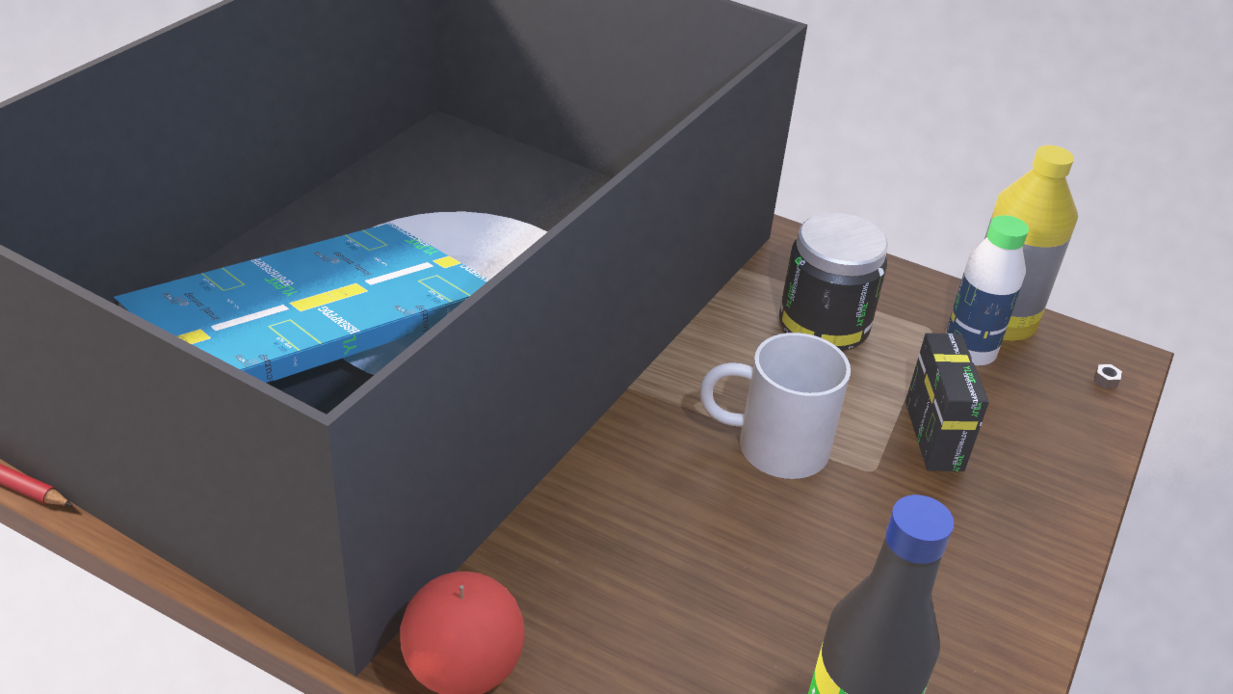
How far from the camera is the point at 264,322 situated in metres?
0.942

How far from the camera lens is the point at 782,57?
40.67 inches

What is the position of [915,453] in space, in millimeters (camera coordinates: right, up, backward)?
(235, -84, -982)

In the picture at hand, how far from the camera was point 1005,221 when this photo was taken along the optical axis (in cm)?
101.1

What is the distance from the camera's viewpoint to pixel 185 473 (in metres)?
0.767

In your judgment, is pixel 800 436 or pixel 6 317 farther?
pixel 800 436

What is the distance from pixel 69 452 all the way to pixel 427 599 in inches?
10.96

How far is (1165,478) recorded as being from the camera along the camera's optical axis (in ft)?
7.359

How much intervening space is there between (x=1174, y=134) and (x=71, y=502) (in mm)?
3039

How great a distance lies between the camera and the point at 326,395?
3.226 feet

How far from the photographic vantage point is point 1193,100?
11.068ft

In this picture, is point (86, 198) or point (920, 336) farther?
point (920, 336)

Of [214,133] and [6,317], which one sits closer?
[6,317]

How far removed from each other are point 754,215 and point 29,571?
1.375 m

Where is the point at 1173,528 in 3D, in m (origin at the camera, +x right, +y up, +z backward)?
(0.960, -0.313, -2.150)

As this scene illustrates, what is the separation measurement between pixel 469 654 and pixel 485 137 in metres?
0.686

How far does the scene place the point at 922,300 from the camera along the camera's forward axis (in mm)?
1137
